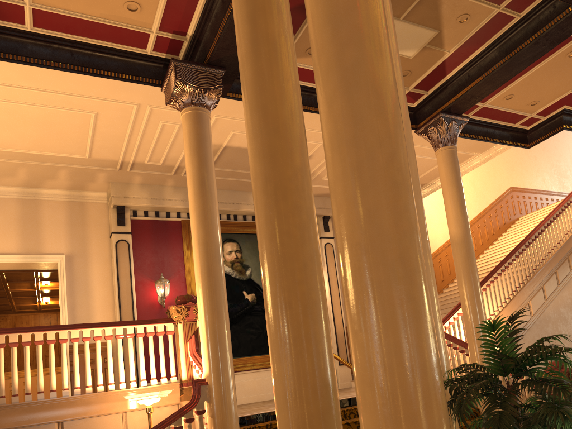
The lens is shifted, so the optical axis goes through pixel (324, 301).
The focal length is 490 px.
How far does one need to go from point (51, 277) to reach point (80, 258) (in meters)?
1.30

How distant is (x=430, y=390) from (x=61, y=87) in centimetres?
716

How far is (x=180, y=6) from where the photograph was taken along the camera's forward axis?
17.8 feet

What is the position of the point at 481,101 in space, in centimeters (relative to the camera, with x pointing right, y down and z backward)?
(268, -345, -842)

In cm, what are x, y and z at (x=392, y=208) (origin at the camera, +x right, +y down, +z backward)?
(26, -36, -189)

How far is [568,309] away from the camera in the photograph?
436 inches

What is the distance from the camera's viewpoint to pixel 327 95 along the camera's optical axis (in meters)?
2.03

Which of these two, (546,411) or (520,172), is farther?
(520,172)

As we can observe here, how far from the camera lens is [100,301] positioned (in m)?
9.84

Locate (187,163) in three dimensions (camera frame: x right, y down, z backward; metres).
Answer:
(-1.69, -1.67, -5.92)

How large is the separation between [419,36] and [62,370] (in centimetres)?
624

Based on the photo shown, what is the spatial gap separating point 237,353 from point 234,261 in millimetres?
2112

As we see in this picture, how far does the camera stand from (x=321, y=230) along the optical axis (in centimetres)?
1236

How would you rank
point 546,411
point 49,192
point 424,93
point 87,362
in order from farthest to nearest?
point 49,192 > point 424,93 > point 87,362 > point 546,411

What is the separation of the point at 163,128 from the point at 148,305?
12.1 feet

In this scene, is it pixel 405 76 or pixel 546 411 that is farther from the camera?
pixel 405 76

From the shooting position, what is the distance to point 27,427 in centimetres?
568

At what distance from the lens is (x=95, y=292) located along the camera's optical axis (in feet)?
32.3

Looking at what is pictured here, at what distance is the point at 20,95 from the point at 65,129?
0.99m

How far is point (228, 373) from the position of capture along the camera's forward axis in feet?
18.3

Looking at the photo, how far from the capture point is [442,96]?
7.86m

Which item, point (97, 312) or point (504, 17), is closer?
point (504, 17)

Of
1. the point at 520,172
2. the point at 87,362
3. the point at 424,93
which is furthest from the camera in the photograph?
the point at 520,172
